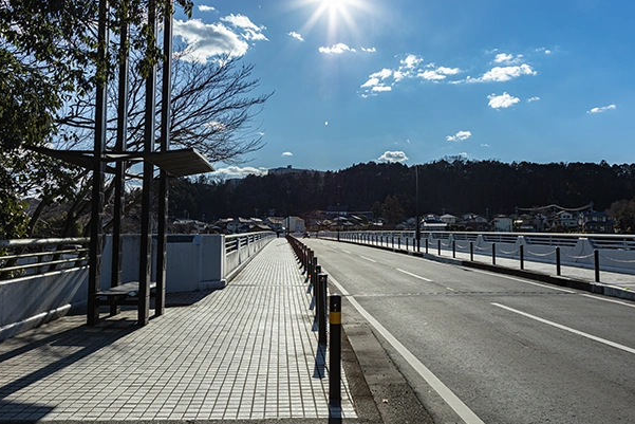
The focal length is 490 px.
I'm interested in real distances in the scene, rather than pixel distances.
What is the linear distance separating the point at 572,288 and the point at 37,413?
45.0 ft

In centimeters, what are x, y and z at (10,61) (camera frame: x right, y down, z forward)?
(-435, -212, 689)

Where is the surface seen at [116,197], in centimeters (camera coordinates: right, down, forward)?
(-362, -27, 886)

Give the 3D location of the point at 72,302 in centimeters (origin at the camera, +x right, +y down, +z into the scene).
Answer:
(-454, 168, 916)

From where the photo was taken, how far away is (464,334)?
314 inches

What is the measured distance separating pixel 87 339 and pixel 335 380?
426cm

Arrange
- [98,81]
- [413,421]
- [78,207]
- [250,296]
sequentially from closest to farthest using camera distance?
[413,421] → [98,81] → [250,296] → [78,207]

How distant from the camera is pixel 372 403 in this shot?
475 centimetres

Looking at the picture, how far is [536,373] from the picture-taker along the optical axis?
5770 millimetres

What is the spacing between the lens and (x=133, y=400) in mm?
4635

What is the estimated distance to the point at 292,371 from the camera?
222 inches

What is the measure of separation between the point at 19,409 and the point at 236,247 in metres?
13.5

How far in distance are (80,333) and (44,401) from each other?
3.07 m

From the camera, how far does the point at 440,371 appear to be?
5.98m

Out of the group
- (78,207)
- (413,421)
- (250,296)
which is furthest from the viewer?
(78,207)

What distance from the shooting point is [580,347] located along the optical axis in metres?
7.03

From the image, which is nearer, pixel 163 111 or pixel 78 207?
pixel 163 111

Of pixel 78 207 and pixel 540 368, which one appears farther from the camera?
pixel 78 207

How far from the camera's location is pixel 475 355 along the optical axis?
666 cm

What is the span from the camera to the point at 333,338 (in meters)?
4.75

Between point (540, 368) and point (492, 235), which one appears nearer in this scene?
point (540, 368)

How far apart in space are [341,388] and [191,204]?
14.1 m

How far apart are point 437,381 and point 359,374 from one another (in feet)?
2.89
